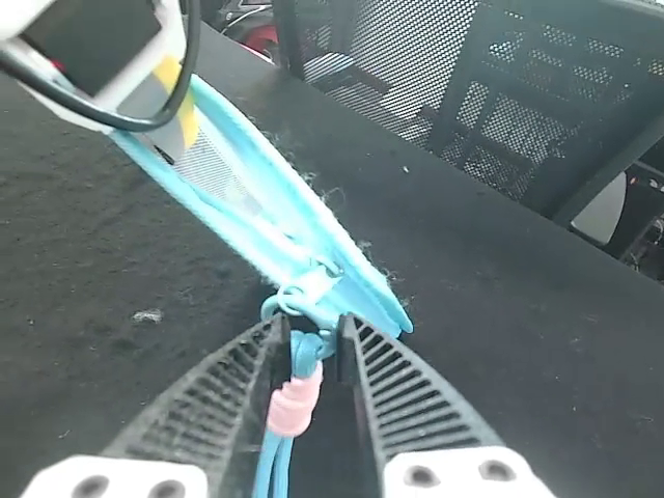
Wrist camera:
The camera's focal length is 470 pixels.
<question>what is distance between the spot at pixel (452, 139) and the spot at pixel (549, 394)
Give it in inches. Roughly is fine. Leave out the unit.</question>
<answer>12</answer>
<question>What depth does the camera see the spot at pixel (560, 138) at (inches)? Roughly is fine. Leave out the unit.</question>
<answer>19</answer>
<question>When you look at this photo, can you tell me which of the two, the spot at pixel (452, 139) or the spot at pixel (660, 242), is positioned farther away from the camera that took it?</question>
<answer>spot at pixel (660, 242)</answer>
<question>What's the z-distance of the spot at pixel (549, 394) from the camera (inches)? Roughly is fine. Leave out the unit.</question>
<answer>12</answer>
<question>Which sits further from the lens, the spot at pixel (177, 160) or the spot at pixel (541, 448)?</question>
<answer>spot at pixel (541, 448)</answer>
<question>How far away does the spot at pixel (451, 461) sit from the point where this was shot (inches)? Roughly is fine. Leave out the unit.</question>
<answer>3</answer>
<question>Please estimate how far the spot at pixel (177, 160) lies from the spot at pixel (451, 461). Give it in inches. Roughly is fine. Leave out the unit.</question>
<answer>6</answer>
<question>Distance, the spot at pixel (541, 448) to the spot at pixel (660, 242) (inches)? Roughly is fine. Leave out the unit.</question>
<answer>58</answer>
